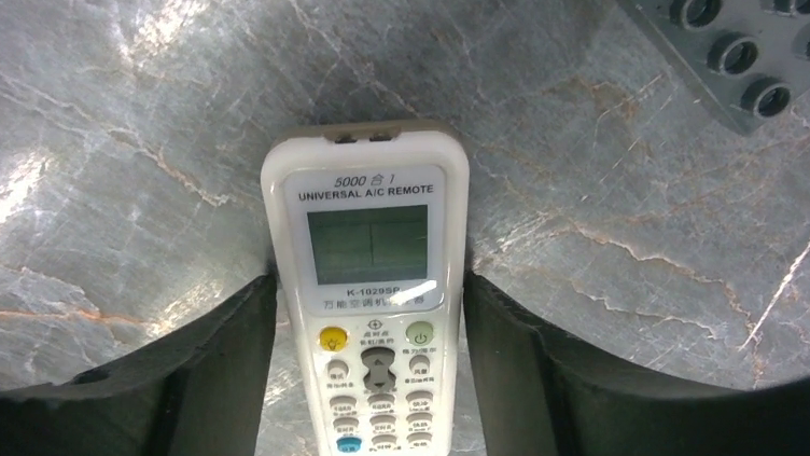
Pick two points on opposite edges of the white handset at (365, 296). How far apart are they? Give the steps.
True size ≈ 4.7 cm
Edge pixels: (288, 301), (460, 290)
Size in the image = sqrt((460 - 288)^2 + (301 - 290)^2) = 172 px
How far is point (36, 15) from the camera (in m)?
0.106
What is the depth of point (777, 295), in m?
0.163
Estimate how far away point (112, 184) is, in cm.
13.0
